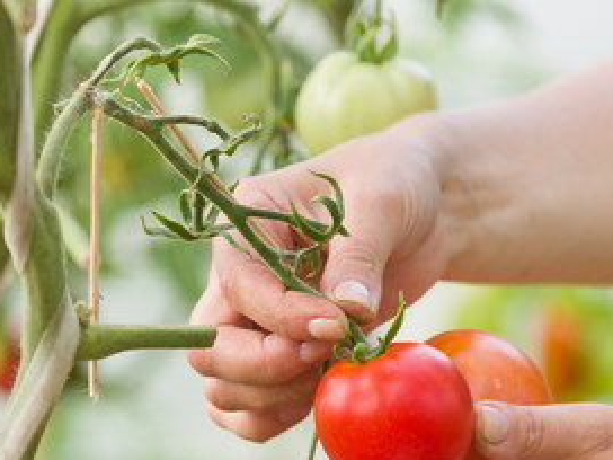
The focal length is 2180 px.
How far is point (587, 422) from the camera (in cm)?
91.6
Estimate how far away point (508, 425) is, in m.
0.89
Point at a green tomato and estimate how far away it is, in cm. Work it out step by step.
Pixel: (357, 98)
Opposite edges: (296, 116), (431, 80)
Span in pixels = √((431 − 296)² + (116 − 80)²) = 140 px
Actual span ≈ 6.5 cm
Depth = focal length × actual span / span in pixels = 2180 × 6.5 / 140 = 101.2 cm
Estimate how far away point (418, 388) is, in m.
0.85
